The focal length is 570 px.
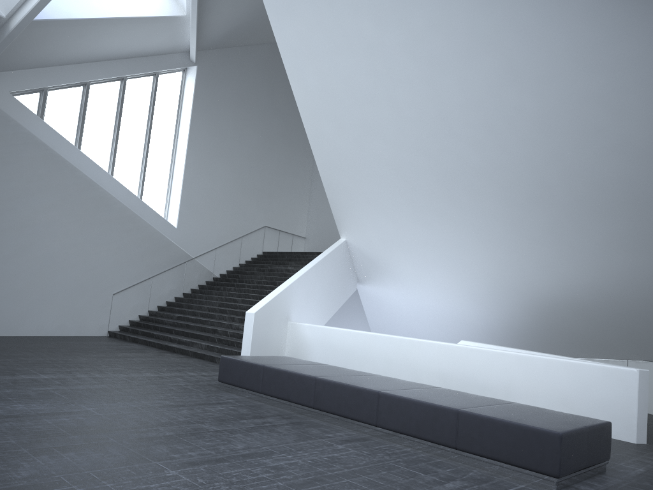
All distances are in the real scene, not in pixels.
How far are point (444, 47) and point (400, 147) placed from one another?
10.3 feet

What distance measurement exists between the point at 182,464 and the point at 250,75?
1988cm

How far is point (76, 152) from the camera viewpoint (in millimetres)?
15983

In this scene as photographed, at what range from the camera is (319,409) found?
25.6 feet

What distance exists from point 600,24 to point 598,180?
2816 mm

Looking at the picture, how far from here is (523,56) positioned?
354 inches

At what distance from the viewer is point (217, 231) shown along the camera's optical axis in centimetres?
2143

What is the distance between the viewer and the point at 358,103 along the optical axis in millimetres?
12707

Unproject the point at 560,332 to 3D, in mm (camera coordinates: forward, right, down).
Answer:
(13491, 5591, 2077)

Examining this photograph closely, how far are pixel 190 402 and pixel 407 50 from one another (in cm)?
729

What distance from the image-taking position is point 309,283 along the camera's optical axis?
50.4 feet

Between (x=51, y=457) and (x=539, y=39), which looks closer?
(x=51, y=457)

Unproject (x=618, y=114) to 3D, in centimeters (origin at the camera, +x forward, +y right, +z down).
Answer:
(857, 443, -198)

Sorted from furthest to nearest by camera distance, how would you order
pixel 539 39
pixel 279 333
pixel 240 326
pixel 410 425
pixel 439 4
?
pixel 240 326 > pixel 279 333 > pixel 439 4 > pixel 539 39 > pixel 410 425

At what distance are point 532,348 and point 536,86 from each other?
26.2 feet

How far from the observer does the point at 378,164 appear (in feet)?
45.4

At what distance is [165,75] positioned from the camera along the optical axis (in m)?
19.7

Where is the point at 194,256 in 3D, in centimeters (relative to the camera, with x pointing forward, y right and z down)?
(2037, -477, 40)

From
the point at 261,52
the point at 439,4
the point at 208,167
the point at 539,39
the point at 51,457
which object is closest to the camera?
the point at 51,457

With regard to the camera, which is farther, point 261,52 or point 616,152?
point 261,52

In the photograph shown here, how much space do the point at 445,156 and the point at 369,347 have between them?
4.38 metres

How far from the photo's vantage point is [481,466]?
20.0 feet

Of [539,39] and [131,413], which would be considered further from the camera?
[539,39]
